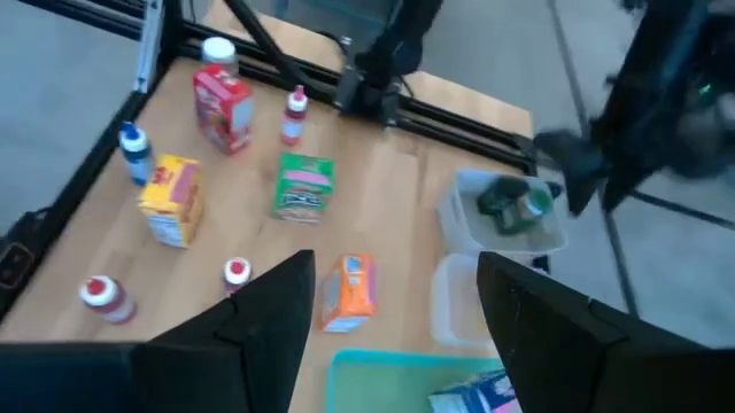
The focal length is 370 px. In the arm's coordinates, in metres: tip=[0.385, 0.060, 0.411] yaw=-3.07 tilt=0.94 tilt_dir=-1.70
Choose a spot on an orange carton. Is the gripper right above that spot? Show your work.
Orange carton: pixel (348, 286)
Going straight down, the gripper lands at: (279, 393)
Offset right in the picture ≈ 0.054 m
Offset up in the picture ≈ 0.101 m
Picture right, in the arm's axes = (cos(yaw), sin(yaw)) = (cos(-3.07), sin(-3.07)) = (-0.997, -0.072)
Picture up, in the arm's axes = (-sin(yaw), cos(yaw)) = (0.072, -0.997)
Move = offset right · picture right + offset up · picture up = 0.054 · (-0.997, -0.072) + 0.101 · (0.072, -0.997) = (-0.047, -0.105) m
Goal = tip + move = (0.385, 0.060) + (-0.047, -0.105) = (0.338, -0.045) m
Length of the move = √((-0.047)² + (-0.105)²) = 0.115 m
Lined up (within 0.02 m)? 0.115 ≥ 0.02, so no
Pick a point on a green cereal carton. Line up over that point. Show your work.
Green cereal carton: pixel (304, 184)
Going straight down, the gripper lands at: (279, 393)
Offset right in the picture ≈ -0.006 m, after correcting for the viewing angle (in raw pixels, the point is right of the landing spot)
Offset up in the picture ≈ 0.233 m
Picture right, in the arm's axes = (cos(yaw), sin(yaw)) = (cos(-3.07), sin(-3.07)) = (-0.997, -0.072)
Picture up, in the arm's axes = (-sin(yaw), cos(yaw)) = (0.072, -0.997)
Move = offset right · picture right + offset up · picture up = -0.006 · (-0.997, -0.072) + 0.233 · (0.072, -0.997) = (0.023, -0.232) m
Goal = tip + move = (0.385, 0.060) + (0.023, -0.232) = (0.408, -0.172) m
Length of the move = √(0.023² + (-0.232)²) = 0.233 m
Lined up to begin with (within 0.02 m)? 0.233 ≥ 0.02, so no
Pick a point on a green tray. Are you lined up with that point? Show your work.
Green tray: pixel (379, 380)
Going straight down, the gripper lands at: (279, 393)
Offset right in the picture ≈ 0.131 m
Offset up in the picture ≈ 0.020 m
Picture right, in the arm's axes = (cos(yaw), sin(yaw)) = (cos(-3.07), sin(-3.07)) = (-0.997, -0.072)
Picture up, in the arm's axes = (-sin(yaw), cos(yaw)) = (0.072, -0.997)
Move = offset right · picture right + offset up · picture up = 0.131 · (-0.997, -0.072) + 0.020 · (0.072, -0.997) = (-0.129, -0.029) m
Goal = tip + move = (0.385, 0.060) + (-0.129, -0.029) = (0.256, 0.031) m
Length of the move = √((-0.129)² + (-0.029)²) = 0.132 m
Lined up (within 0.02 m)? 0.132 ≥ 0.02, so no
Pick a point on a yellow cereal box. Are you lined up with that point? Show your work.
Yellow cereal box: pixel (169, 201)
Going straight down, the gripper lands at: (279, 393)
Offset right in the picture ≈ -0.152 m
Offset up in the picture ≈ 0.174 m
Picture right, in the arm's axes = (cos(yaw), sin(yaw)) = (cos(-3.07), sin(-3.07)) = (-0.997, -0.072)
Picture up, in the arm's axes = (-sin(yaw), cos(yaw)) = (0.072, -0.997)
Move = offset right · picture right + offset up · picture up = -0.152 · (-0.997, -0.072) + 0.174 · (0.072, -0.997) = (0.164, -0.163) m
Goal = tip + move = (0.385, 0.060) + (0.164, -0.163) = (0.549, -0.103) m
Length of the move = √(0.164² + (-0.163)²) = 0.231 m
Lined up (within 0.02 m)? 0.231 ≥ 0.02, so no
